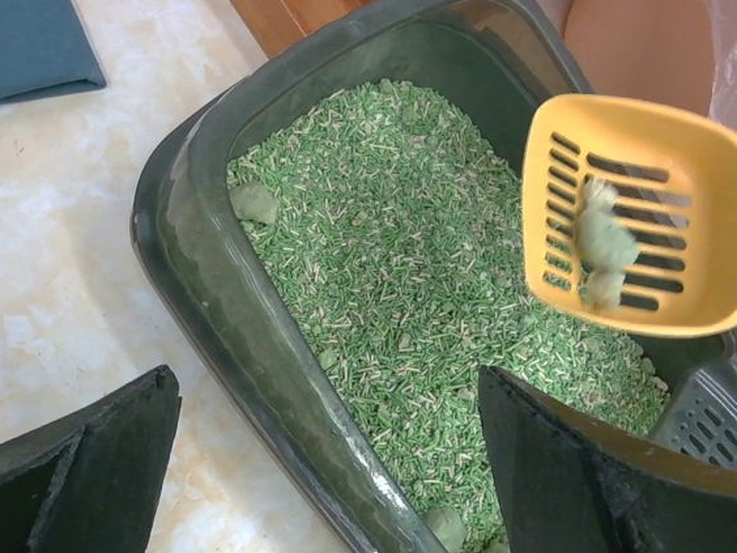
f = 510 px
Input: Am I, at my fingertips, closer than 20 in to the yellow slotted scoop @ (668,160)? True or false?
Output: true
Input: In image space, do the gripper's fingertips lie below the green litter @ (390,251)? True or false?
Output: true
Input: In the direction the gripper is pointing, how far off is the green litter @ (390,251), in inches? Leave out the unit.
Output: 5.9
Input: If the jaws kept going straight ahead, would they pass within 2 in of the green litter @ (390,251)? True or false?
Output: false
